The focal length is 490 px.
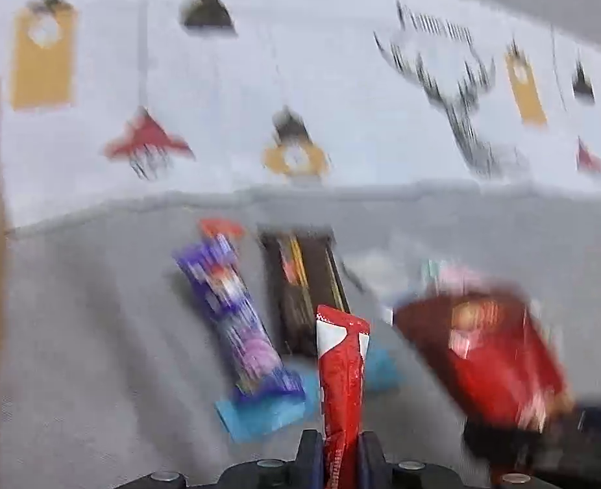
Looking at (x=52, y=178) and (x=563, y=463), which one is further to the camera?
(x=52, y=178)

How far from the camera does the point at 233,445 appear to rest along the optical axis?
0.730ft

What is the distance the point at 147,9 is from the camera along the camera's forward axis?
1.437 ft

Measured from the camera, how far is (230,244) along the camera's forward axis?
0.35m

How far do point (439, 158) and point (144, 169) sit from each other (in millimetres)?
309

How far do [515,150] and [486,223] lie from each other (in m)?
0.19

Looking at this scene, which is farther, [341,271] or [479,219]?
[479,219]

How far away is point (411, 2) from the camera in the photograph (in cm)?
56.3

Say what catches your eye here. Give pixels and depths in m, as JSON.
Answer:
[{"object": "red stick sachet", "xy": [341, 393], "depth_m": 0.155}]

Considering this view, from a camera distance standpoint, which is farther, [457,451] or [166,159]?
[166,159]

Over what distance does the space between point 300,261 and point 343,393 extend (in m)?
0.18

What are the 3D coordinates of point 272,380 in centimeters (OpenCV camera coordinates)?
(-1.5, 7.0, 24.5)

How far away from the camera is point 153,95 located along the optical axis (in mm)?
429

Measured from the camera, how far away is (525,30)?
2.110 feet

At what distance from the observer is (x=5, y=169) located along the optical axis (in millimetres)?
361

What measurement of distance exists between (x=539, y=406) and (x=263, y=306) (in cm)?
18.3

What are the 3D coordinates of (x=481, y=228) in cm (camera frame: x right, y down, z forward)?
(17.1, -1.9, 44.0)

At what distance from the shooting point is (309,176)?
443 millimetres
